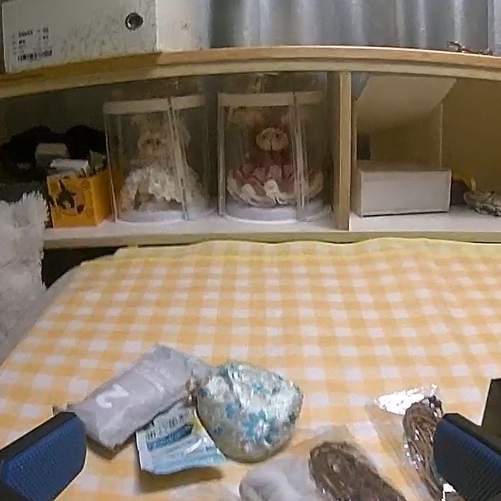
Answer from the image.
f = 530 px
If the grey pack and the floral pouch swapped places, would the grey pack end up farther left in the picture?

no

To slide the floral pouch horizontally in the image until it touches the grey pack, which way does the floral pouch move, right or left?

left

